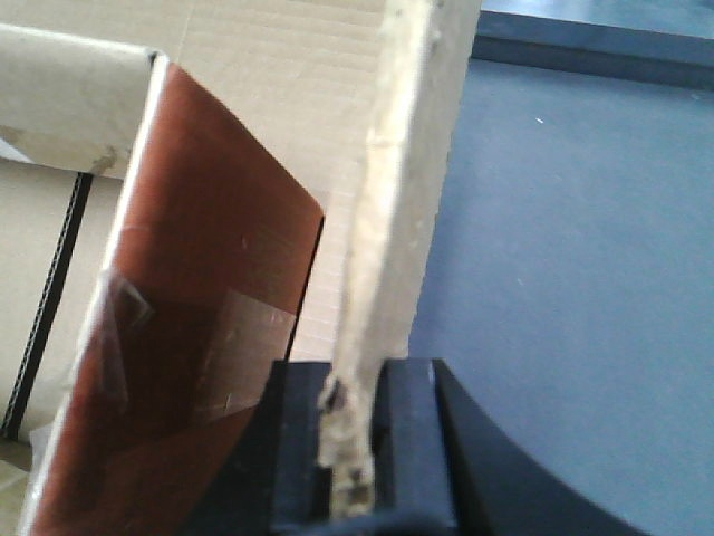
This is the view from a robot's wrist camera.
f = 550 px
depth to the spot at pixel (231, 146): 5.9 inches
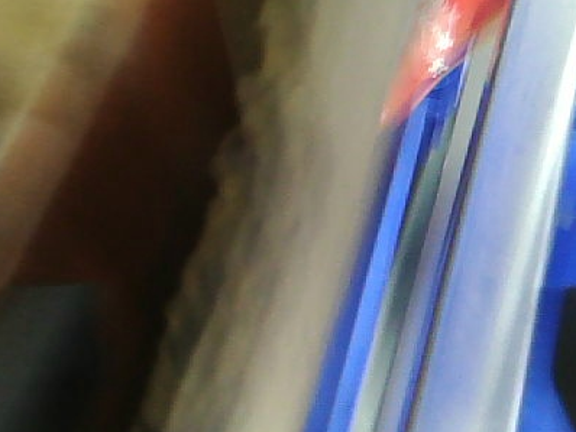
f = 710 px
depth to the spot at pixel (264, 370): 5.4 inches
